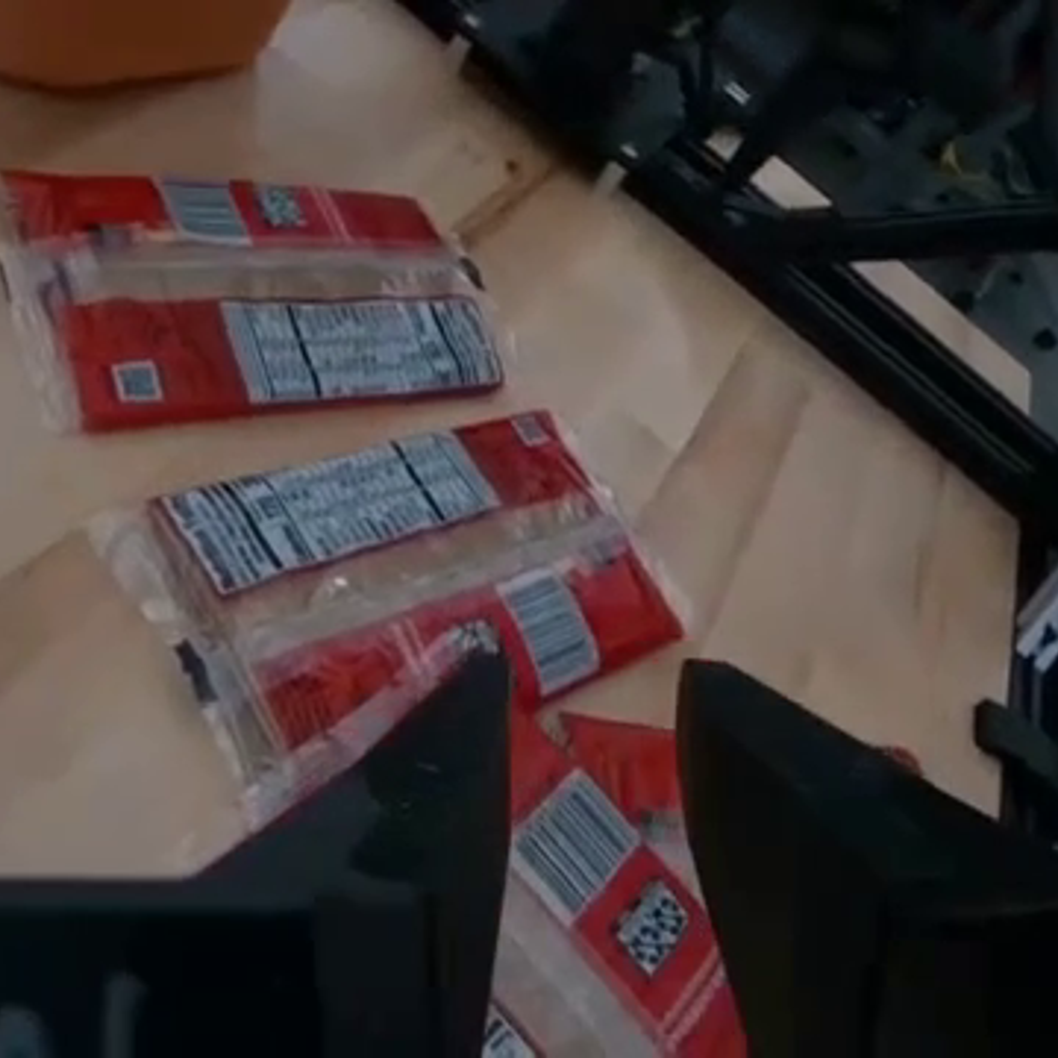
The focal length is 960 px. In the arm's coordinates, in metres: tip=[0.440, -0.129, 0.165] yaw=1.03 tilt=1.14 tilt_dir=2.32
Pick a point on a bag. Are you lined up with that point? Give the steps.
Bag: pixel (354, 545)
Going straight down, the gripper lands at: (188, 1020)
Offset right in the image ≈ 0.015 m
Offset up in the image ≈ 0.134 m
Image right, in the arm's axes = (cos(yaw), sin(yaw)) = (cos(1.03), sin(1.03)) = (0.515, 0.857)
Image up, in the arm's axes = (-sin(yaw), cos(yaw)) = (-0.857, 0.515)
Move = offset right × image right + offset up × image up = 0.015 × (0.515, 0.857) + 0.134 × (-0.857, 0.515) = (-0.107, 0.082) m
New position = tip + move = (0.440, -0.129) + (-0.107, 0.082) = (0.333, -0.047) m
Length of the move = √((-0.107)² + 0.082²) = 0.135 m
Lined up (within 0.02 m)? 0.135 ≥ 0.02, so no
